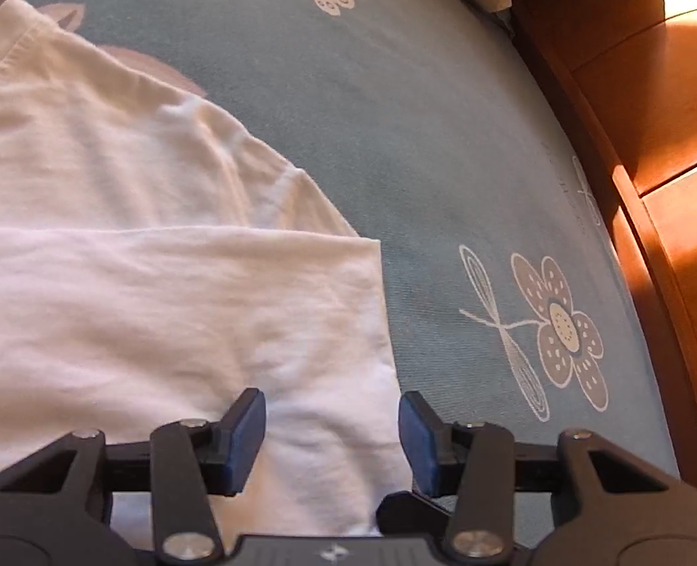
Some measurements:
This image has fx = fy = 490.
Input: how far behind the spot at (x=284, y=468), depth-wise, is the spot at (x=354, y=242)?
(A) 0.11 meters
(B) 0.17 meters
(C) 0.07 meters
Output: C
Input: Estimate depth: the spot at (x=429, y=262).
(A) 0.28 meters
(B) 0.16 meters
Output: A
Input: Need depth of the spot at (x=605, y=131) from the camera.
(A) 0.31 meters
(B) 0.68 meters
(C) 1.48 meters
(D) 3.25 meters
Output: B
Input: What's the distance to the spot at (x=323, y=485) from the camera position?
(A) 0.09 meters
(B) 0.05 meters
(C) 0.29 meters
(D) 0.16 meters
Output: D
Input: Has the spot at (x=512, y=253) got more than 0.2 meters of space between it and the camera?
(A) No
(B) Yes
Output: B
